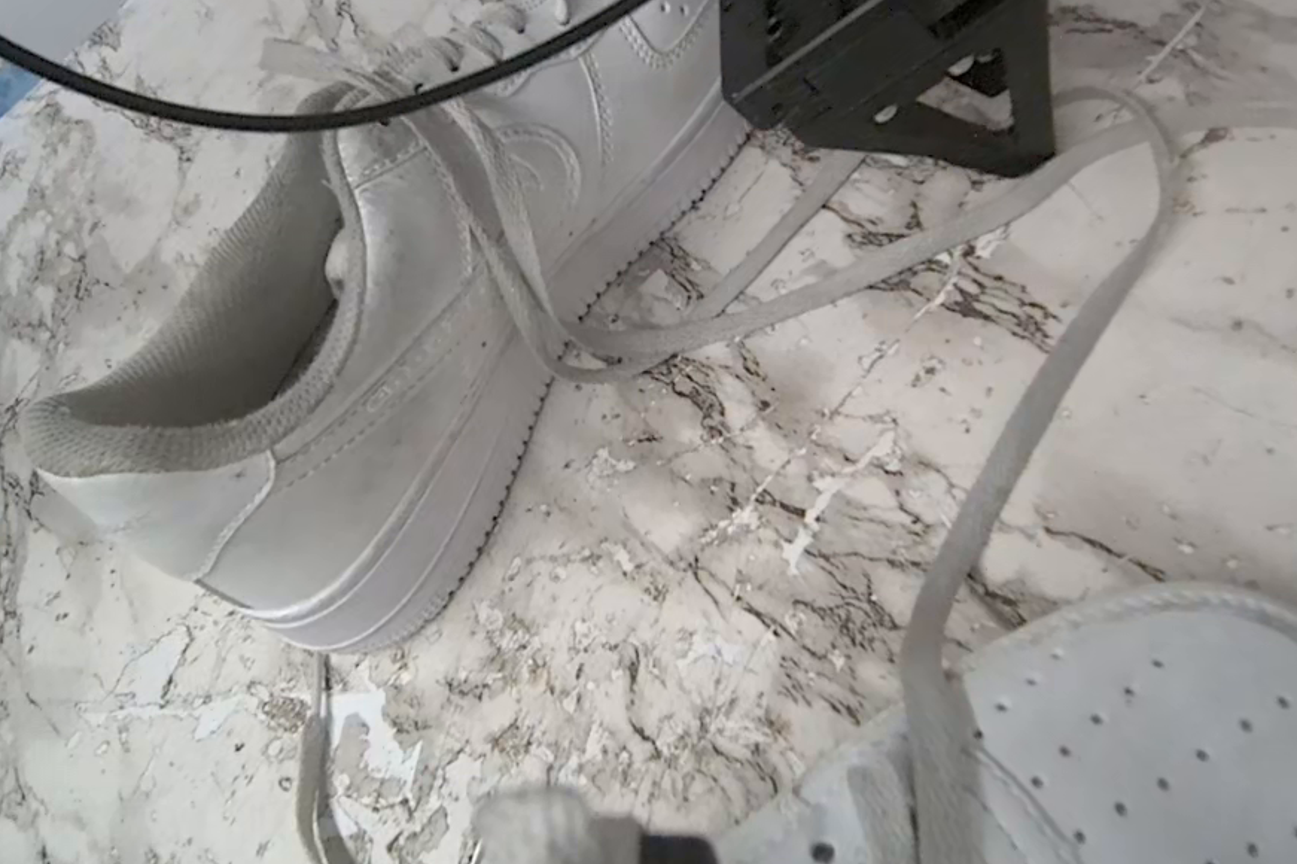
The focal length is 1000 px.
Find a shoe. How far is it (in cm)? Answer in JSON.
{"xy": [298, 453], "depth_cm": 24.1}
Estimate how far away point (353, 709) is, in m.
0.29
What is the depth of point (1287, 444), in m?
0.23
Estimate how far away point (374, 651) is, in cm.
29.9
